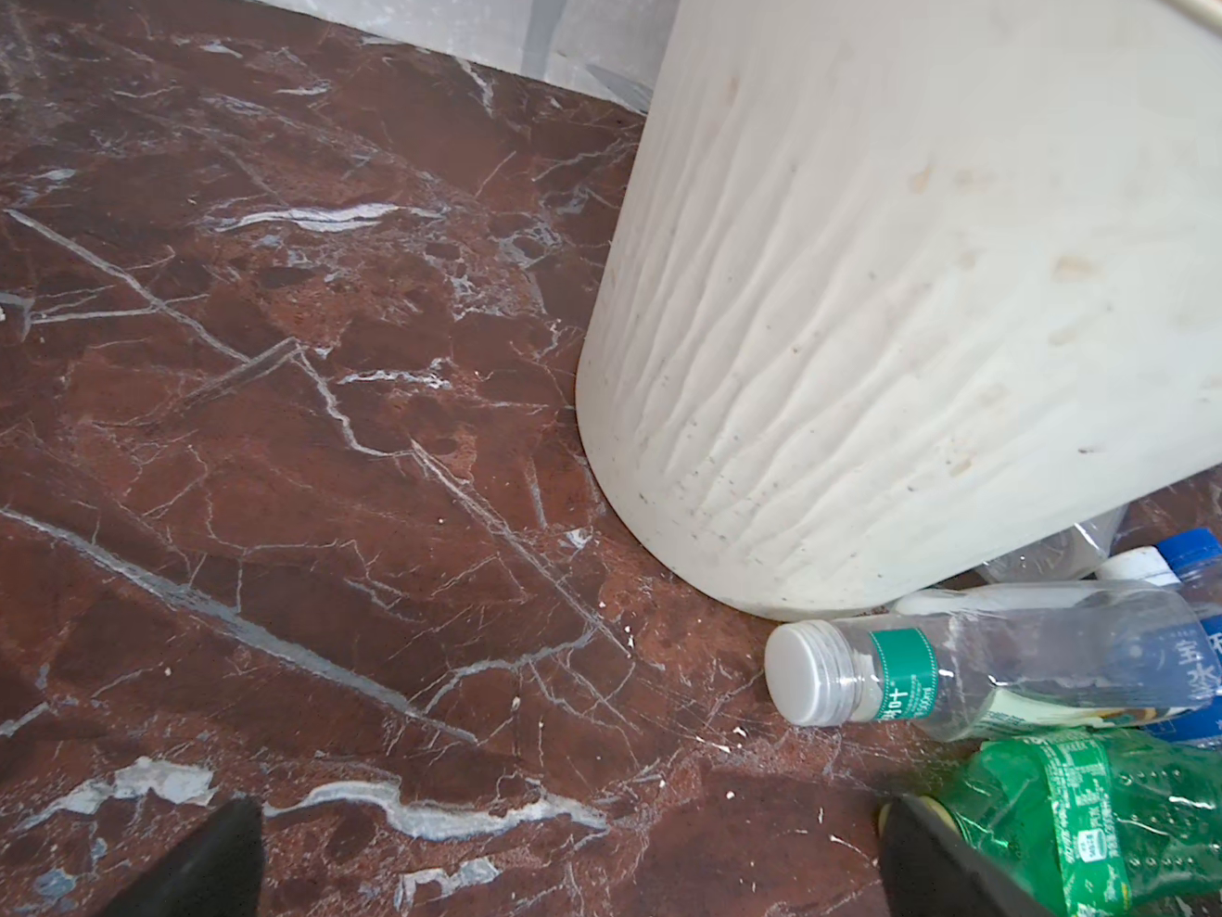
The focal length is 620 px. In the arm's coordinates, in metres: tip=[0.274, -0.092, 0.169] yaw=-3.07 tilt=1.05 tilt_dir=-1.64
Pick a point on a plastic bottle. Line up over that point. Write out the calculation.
Plastic bottle: pixel (1009, 660)
Where the gripper would land: (451, 881)
Error right in the image ≈ 0.224 m
Error up in the image ≈ 0.074 m
Image right, in the arm's axes = (cos(yaw), sin(yaw)) = (cos(-3.07), sin(-3.07)) = (-0.997, -0.072)
Image up, in the arm's axes = (-sin(yaw), cos(yaw)) = (0.072, -0.997)
Move = error right × image right + error up × image up = 0.224 × (-0.997, -0.072) + 0.074 × (0.072, -0.997) = (-0.218, -0.090) m
Goal = tip + move = (0.274, -0.092) + (-0.218, -0.090) = (0.056, -0.182) m
Length of the move = √((-0.218)² + (-0.090)²) = 0.236 m
Lined up before moving (within 0.02 m)? 0.236 ≥ 0.02, so no
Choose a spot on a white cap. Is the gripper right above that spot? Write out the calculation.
White cap: pixel (1139, 564)
Where the gripper would land: (451, 881)
Error right in the image ≈ 0.346 m
Error up in the image ≈ 0.135 m
Image right, in the arm's axes = (cos(yaw), sin(yaw)) = (cos(-3.07), sin(-3.07)) = (-0.997, -0.072)
Image up, in the arm's axes = (-sin(yaw), cos(yaw)) = (0.072, -0.997)
Move = error right × image right + error up × image up = 0.346 × (-0.997, -0.072) + 0.135 × (0.072, -0.997) = (-0.335, -0.160) m
Goal = tip + move = (0.274, -0.092) + (-0.335, -0.160) = (-0.061, -0.252) m
Length of the move = √((-0.335)² + (-0.160)²) = 0.371 m
Lined up (within 0.02 m)? 0.371 ≥ 0.02, so no
